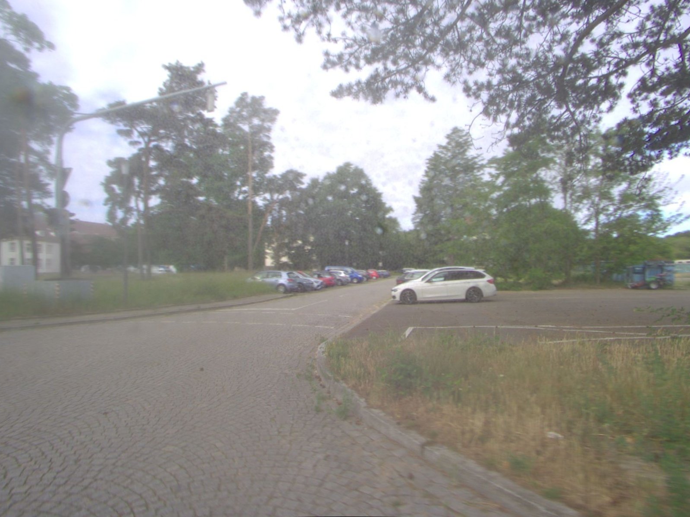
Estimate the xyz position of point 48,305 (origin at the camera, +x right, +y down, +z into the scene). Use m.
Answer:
(-9.53, 1.45, 13.56)

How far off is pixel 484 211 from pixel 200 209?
1799 cm

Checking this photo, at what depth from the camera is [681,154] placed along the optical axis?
11.3 m

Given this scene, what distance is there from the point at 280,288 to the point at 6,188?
4465cm

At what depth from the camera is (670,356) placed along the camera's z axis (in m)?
5.58

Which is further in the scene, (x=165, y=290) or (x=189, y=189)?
(x=189, y=189)

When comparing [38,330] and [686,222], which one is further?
[686,222]

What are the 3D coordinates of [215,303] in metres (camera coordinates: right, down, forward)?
(-5.52, 1.87, 18.04)

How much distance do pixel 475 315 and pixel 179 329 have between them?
868cm

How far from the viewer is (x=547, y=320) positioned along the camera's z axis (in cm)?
1165

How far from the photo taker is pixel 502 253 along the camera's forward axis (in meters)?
26.1

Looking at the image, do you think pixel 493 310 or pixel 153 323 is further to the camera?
pixel 493 310

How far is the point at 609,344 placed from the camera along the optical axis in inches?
267

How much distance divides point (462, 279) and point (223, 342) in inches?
481

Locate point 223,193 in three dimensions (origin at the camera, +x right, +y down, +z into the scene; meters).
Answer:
(-20.97, -10.69, 73.25)

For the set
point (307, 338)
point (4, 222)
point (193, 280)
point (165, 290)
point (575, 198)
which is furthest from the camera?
point (4, 222)

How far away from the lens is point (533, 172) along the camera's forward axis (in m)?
28.3

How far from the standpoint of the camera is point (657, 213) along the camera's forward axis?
24009 millimetres

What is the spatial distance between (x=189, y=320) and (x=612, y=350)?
10716 millimetres

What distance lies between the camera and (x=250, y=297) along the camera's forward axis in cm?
2212

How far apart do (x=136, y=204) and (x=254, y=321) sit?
73.3 m

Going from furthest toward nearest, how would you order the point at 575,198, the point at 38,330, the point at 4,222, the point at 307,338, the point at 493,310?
1. the point at 4,222
2. the point at 575,198
3. the point at 493,310
4. the point at 38,330
5. the point at 307,338

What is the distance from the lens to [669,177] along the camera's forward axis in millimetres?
24410
